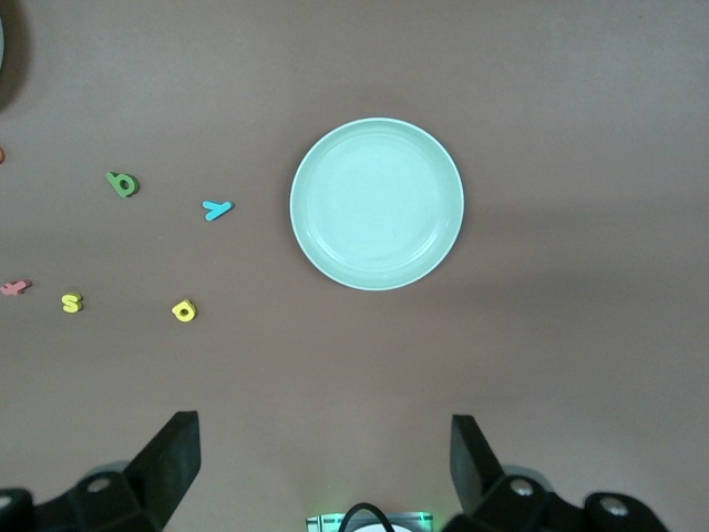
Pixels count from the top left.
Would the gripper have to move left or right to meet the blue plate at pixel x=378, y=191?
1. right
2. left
1
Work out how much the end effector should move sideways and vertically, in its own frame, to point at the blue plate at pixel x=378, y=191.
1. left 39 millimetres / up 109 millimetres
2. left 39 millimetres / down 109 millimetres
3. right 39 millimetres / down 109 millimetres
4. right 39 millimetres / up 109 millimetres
4
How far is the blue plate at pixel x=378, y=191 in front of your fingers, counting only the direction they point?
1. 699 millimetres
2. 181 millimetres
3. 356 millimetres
3
